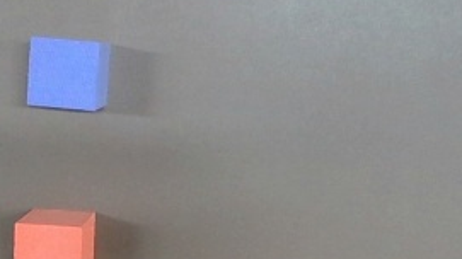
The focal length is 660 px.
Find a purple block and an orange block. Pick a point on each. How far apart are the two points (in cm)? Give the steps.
Purple block: at (69, 70), depth ≈ 57.0 cm
Orange block: at (55, 251), depth ≈ 59.9 cm
Difference across the image ≈ 16.2 cm
Depth difference = 59.9 − 57.0 = 2.9 cm
Distance = √(difference across the image² + depth difference²) = √(16.2² + 2.9²) = 16.5 cm
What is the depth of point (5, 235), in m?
0.66
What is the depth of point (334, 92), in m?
0.63
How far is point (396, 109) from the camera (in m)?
0.63
